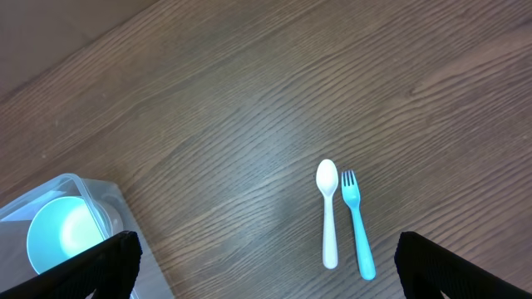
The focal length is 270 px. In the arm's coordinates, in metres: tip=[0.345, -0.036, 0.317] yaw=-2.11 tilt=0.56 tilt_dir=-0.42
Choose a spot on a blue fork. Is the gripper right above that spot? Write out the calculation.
Blue fork: pixel (350, 186)
Going straight down, the gripper lands at: (280, 196)
Offset right in the picture ≈ 0.105 m
Offset up in the picture ≈ 0.016 m
Picture right, in the arm's axes = (cos(yaw), sin(yaw)) = (cos(-2.11), sin(-2.11)) = (-0.513, -0.858)
Picture up, in the arm's axes = (-sin(yaw), cos(yaw)) = (0.858, -0.513)
Move = offset right × picture right + offset up × picture up = 0.105 × (-0.513, -0.858) + 0.016 × (0.858, -0.513) = (-0.040, -0.098) m
New position = tip + move = (0.345, -0.036) + (-0.040, -0.098) = (0.305, -0.134) m
Length of the move = √((-0.040)² + (-0.098)²) = 0.106 m
Lined up (within 0.02 m)? 0.106 ≥ 0.02, so no
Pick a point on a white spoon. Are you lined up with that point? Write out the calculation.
White spoon: pixel (327, 174)
Going straight down, the gripper lands at: (280, 196)
Offset right in the picture ≈ 0.071 m
Offset up in the picture ≈ 0.035 m
Picture right, in the arm's axes = (cos(yaw), sin(yaw)) = (cos(-2.11), sin(-2.11)) = (-0.513, -0.858)
Picture up, in the arm's axes = (-sin(yaw), cos(yaw)) = (0.858, -0.513)
Move = offset right × picture right + offset up × picture up = 0.071 × (-0.513, -0.858) + 0.035 × (0.858, -0.513) = (-0.006, -0.079) m
New position = tip + move = (0.345, -0.036) + (-0.006, -0.079) = (0.339, -0.115) m
Length of the move = √((-0.006)² + (-0.079)²) = 0.079 m
Lined up (within 0.02 m)? 0.079 ≥ 0.02, so no
